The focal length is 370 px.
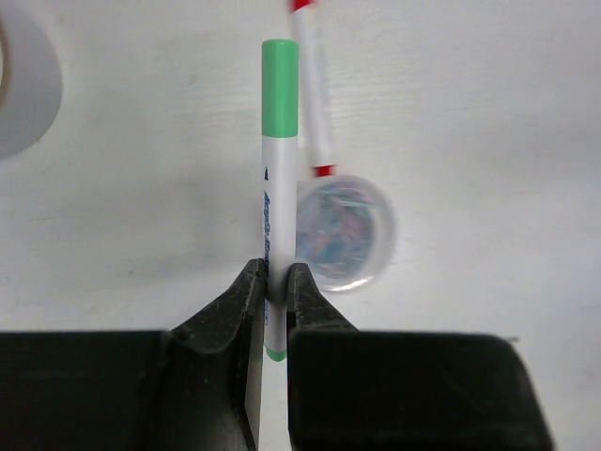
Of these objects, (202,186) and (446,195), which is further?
(446,195)

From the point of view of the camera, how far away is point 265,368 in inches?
4.30

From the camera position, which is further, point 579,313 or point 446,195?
point 579,313

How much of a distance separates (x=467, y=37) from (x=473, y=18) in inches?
0.45

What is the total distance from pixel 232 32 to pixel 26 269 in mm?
177

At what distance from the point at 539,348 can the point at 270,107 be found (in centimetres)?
28.3

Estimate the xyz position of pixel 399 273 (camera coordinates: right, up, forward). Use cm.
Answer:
(7.1, -3.0, 24.7)

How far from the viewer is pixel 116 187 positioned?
0.208 m

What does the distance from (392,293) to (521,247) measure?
101mm

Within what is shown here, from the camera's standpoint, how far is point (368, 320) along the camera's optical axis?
250mm

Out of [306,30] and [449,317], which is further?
[449,317]

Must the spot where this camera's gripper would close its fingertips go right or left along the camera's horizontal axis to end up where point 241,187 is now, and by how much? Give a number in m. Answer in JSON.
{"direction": "left", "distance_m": 0.025}

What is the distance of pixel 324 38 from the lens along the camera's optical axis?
212mm

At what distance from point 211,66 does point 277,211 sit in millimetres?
120

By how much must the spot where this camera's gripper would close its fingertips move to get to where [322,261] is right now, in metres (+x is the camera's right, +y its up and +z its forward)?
(0.021, -0.001, 0.047)

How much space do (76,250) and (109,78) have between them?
0.321ft

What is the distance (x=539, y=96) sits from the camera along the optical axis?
241mm

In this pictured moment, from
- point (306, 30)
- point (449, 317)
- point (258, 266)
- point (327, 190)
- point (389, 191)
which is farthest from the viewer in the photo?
point (449, 317)

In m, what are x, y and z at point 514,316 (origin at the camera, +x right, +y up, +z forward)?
(0.163, -0.064, 0.269)

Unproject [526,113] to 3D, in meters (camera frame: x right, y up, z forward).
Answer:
(0.155, 0.077, 0.242)

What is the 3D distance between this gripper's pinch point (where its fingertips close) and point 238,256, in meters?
0.082

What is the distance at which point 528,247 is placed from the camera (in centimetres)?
26.1

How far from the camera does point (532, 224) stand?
0.846 feet

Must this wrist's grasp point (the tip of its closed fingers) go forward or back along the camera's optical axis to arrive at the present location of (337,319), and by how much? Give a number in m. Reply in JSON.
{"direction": "back", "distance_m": 0.062}

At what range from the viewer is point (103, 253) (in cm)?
21.3

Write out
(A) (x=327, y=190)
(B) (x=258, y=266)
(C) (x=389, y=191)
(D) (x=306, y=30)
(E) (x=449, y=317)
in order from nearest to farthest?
(B) (x=258, y=266) < (A) (x=327, y=190) < (D) (x=306, y=30) < (C) (x=389, y=191) < (E) (x=449, y=317)

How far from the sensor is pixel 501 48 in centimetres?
23.1
